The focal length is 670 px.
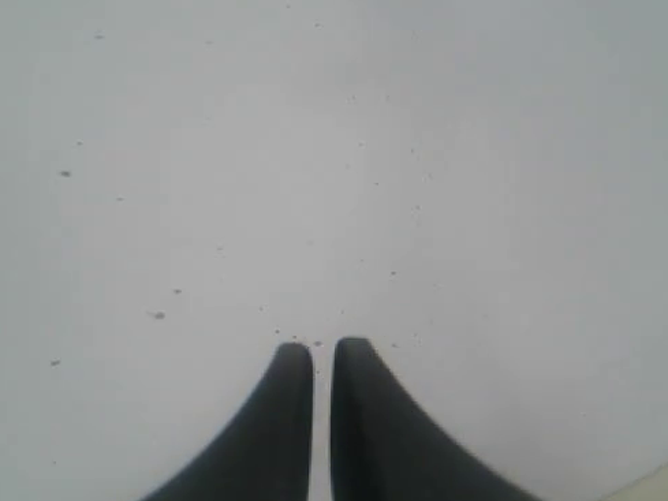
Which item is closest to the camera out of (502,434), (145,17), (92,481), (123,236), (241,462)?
(241,462)

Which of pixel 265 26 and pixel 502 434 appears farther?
pixel 502 434

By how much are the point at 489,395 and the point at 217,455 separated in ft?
2.028

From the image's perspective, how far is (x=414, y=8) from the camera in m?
0.544

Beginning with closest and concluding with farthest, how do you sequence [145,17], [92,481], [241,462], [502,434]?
1. [241,462]
2. [145,17]
3. [92,481]
4. [502,434]

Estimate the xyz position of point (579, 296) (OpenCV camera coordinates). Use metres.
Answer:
(0.234, 0.044, 0.649)

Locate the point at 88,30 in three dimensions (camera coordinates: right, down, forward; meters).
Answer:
(-0.185, -0.166, 0.504)

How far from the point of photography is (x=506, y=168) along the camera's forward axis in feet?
1.963

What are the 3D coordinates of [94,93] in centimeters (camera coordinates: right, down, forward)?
(-18.5, -12.2, 51.9)

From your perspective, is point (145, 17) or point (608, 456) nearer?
point (145, 17)

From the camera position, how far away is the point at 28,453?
0.597m

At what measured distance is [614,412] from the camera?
27.45 inches

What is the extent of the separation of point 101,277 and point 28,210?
3.10 inches

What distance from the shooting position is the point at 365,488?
2.95 inches

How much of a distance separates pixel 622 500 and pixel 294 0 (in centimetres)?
60.3

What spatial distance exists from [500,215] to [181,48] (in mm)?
310

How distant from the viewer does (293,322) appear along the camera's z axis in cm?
60.7

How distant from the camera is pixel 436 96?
1.868 feet

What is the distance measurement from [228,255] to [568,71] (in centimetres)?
33.2

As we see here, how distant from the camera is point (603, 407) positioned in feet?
2.274

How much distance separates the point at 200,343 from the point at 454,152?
0.918ft

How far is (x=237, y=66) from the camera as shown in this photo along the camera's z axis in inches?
21.03

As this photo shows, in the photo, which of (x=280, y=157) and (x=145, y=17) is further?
(x=280, y=157)
